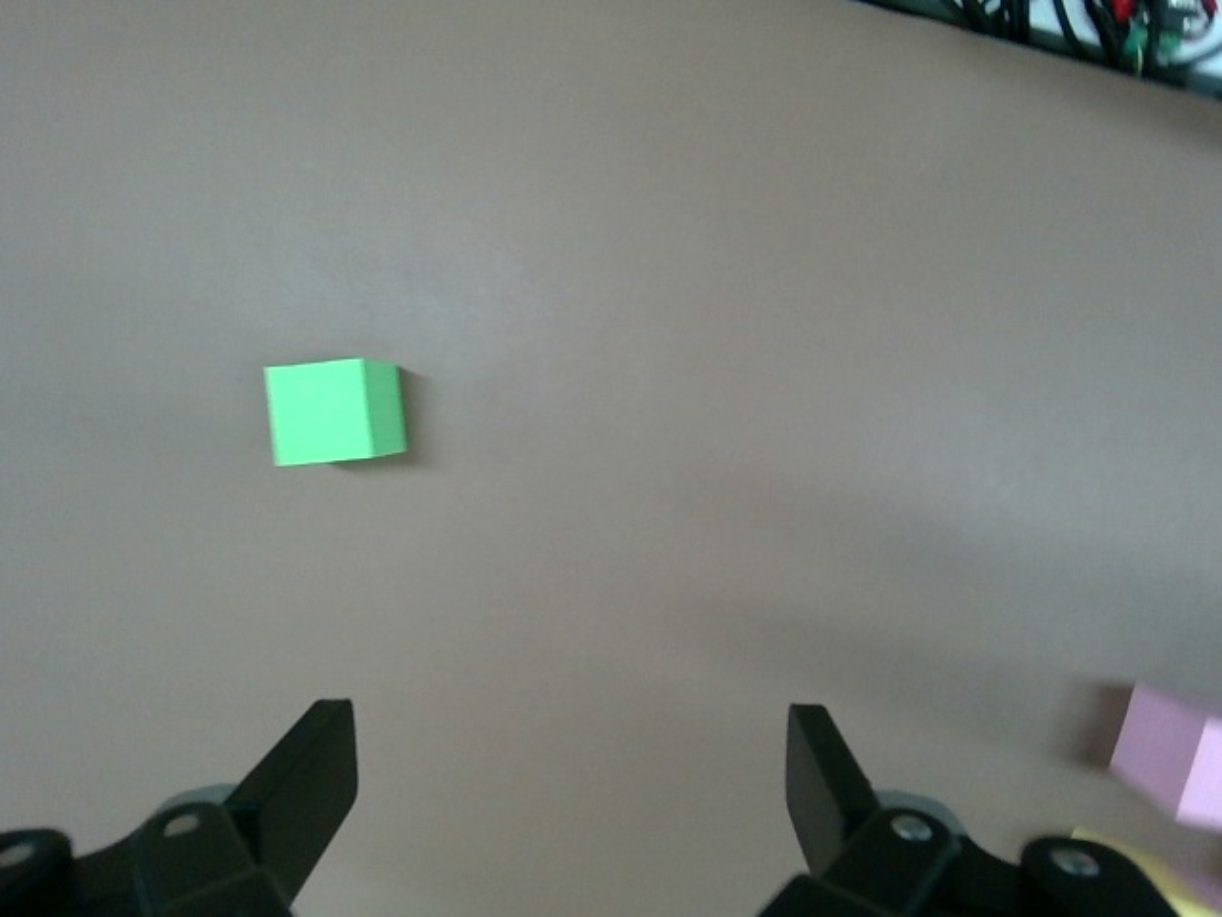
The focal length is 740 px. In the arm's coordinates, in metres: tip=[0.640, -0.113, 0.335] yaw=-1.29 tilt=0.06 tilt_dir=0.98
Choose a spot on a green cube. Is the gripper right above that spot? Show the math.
Green cube: pixel (337, 411)
Where the gripper would land: (622, 537)
Offset right in the picture ≈ -0.168 m
Offset up in the picture ≈ 0.086 m
Picture right, in the arm's axes = (cos(yaw), sin(yaw)) = (cos(-1.29), sin(-1.29)) = (0.277, -0.961)
Picture up, in the arm's axes = (-sin(yaw), cos(yaw)) = (0.961, 0.277)
Move = offset right × picture right + offset up × picture up = -0.168 × (0.277, -0.961) + 0.086 × (0.961, 0.277) = (0.036, 0.185) m
Goal = tip + move = (0.640, -0.113) + (0.036, 0.185) = (0.676, 0.072) m
Distance to move = √(0.036² + 0.185²) = 0.188 m
Lined up (within 0.02 m)? 0.188 ≥ 0.02, so no
